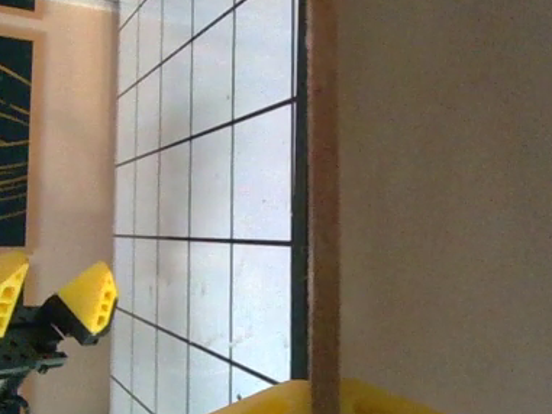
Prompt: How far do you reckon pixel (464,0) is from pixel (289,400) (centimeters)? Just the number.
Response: 23.4

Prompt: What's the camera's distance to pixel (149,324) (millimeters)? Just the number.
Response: 675

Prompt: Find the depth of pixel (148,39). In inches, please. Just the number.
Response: 27.9

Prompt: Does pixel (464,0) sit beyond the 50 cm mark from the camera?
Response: no

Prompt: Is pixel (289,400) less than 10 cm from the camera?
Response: yes

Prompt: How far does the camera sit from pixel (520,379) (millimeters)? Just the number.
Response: 229

